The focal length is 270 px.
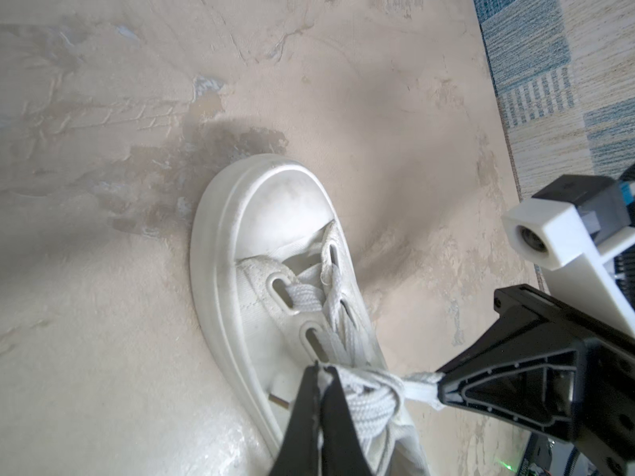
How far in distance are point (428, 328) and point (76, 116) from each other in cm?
33.8

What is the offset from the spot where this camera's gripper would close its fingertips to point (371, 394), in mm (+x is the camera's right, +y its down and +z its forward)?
(24, 20, 31)

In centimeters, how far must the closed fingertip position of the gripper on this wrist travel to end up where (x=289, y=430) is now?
3.0

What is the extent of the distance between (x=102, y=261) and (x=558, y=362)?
0.257 m

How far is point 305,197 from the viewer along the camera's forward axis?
0.159 meters

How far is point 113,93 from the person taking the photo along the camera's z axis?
0.487 ft

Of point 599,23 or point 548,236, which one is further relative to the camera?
point 599,23

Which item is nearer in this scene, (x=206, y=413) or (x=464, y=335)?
(x=206, y=413)

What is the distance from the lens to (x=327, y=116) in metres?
0.237

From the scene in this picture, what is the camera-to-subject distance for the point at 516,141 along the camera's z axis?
521 mm

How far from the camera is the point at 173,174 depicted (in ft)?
0.537

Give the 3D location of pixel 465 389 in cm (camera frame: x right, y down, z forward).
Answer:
(9.3, 8.8, 16.7)

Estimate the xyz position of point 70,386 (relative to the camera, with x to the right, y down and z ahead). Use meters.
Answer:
(-0.120, 0.067, 0.133)

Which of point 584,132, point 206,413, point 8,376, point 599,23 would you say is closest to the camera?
point 8,376

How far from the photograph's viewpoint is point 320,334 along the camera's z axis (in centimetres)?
14.1

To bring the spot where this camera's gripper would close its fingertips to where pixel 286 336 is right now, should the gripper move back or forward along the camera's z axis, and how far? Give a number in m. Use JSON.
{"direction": "forward", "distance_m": 0.055}

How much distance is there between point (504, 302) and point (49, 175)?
0.294 meters

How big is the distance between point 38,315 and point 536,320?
27.7 cm

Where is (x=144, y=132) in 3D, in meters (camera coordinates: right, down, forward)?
(-0.101, -0.058, 0.156)

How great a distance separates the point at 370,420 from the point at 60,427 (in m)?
0.146

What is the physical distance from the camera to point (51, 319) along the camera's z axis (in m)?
0.130

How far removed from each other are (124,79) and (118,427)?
0.177 m

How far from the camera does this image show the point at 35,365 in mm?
127

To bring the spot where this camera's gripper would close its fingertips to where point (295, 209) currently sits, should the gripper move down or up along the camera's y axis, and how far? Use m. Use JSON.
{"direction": "up", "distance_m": 0.064}

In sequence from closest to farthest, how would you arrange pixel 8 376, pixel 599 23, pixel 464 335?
1. pixel 8 376
2. pixel 464 335
3. pixel 599 23

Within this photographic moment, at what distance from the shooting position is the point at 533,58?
0.460 metres

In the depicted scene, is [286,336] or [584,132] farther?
[584,132]
